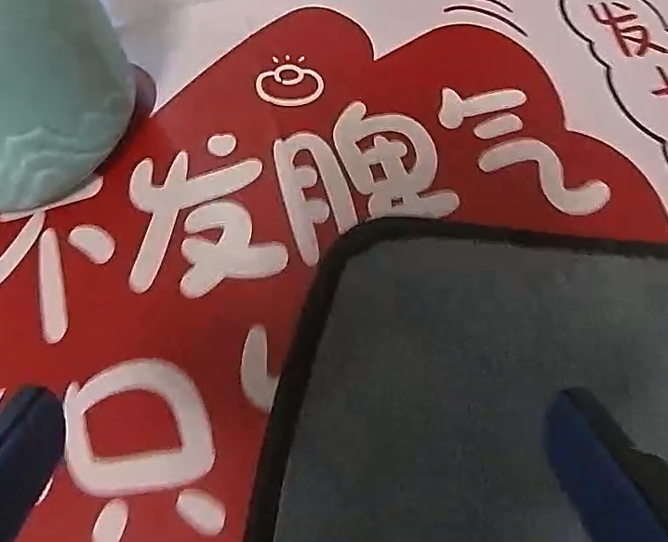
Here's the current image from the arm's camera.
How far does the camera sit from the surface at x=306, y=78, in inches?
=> Approximately 10.9 inches.
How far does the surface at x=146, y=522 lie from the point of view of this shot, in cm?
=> Approximately 18.4 centimetres.
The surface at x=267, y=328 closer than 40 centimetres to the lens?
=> Yes.
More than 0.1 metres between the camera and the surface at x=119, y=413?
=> Yes.
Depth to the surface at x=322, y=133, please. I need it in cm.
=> Approximately 26.0 centimetres.
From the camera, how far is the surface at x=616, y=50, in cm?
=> Approximately 28.5 centimetres.
